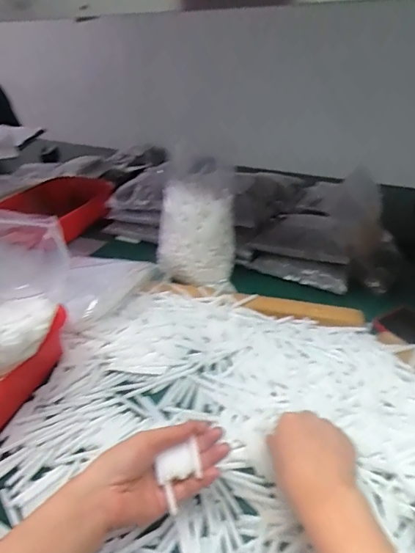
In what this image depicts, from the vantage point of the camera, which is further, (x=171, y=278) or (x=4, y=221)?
(x=171, y=278)

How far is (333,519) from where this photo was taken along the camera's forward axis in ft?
1.01

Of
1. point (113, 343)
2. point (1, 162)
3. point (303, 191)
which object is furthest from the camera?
point (1, 162)

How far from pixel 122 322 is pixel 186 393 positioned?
0.579 feet

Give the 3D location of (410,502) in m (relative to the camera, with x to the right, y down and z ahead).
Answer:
(0.199, 0.221, 0.410)

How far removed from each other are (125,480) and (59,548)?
67mm

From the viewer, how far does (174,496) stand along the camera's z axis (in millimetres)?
381

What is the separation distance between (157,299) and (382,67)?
0.64 metres

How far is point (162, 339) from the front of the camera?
2.089ft

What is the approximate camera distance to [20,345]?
0.47 meters

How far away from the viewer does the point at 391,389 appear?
20.44 inches

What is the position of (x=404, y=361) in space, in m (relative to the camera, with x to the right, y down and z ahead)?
(0.262, 0.113, 0.556)

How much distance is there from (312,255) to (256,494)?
434 millimetres

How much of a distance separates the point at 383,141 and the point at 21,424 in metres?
0.90

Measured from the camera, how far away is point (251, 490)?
43.0cm

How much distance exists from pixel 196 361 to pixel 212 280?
18.5 cm

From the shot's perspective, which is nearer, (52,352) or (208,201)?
(52,352)

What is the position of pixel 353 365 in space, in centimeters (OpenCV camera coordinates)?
(19.5, 11.9, 55.9)

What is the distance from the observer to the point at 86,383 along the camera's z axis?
0.57 m

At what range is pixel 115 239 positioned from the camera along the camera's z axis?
0.95 metres

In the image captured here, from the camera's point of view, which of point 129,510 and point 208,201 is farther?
point 208,201

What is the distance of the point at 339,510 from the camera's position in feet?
1.03

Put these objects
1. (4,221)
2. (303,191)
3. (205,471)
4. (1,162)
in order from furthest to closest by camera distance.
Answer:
(1,162) → (303,191) → (4,221) → (205,471)
